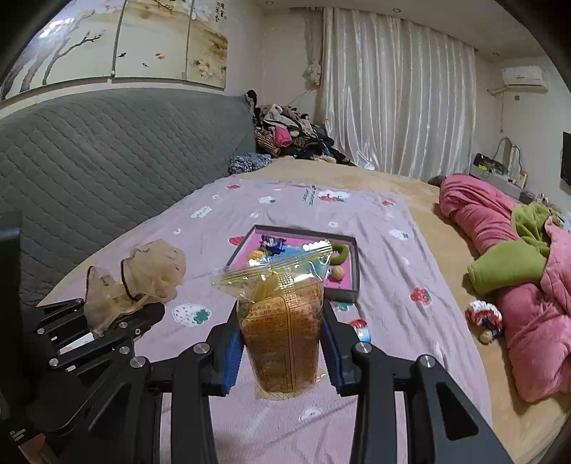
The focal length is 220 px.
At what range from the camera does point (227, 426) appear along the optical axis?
0.220 m

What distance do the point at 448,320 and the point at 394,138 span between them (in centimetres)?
260.7

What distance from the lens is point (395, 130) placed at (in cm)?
215.3

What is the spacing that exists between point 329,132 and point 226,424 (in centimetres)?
276.7

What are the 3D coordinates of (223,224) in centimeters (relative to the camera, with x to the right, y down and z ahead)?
(-19.9, -8.3, 71.3)

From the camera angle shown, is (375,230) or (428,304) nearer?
(428,304)

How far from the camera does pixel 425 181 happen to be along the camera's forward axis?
2.387 meters

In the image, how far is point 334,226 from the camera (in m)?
0.708

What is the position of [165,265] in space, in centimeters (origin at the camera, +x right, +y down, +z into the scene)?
(-8.6, 1.2, 14.4)

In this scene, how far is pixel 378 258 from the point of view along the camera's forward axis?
0.573m

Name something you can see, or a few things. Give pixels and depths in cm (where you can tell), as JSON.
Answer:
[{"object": "green ring", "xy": [342, 253]}, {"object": "shallow tray", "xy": [342, 291], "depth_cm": 44.0}, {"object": "pink blanket", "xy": [535, 339]}, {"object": "bed", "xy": [384, 250], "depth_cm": 60.4}, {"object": "upright cracker packet", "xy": [282, 321], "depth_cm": 9.6}, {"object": "small blue-purple toy", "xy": [271, 244], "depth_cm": 58.4}]

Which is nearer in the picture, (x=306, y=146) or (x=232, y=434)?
(x=232, y=434)

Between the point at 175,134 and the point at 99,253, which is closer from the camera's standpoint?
the point at 99,253

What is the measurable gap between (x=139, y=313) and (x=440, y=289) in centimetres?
61.3

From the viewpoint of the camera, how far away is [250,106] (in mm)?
1681

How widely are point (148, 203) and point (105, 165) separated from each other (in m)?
0.270

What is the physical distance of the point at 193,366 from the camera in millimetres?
65

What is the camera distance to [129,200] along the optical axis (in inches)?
26.99
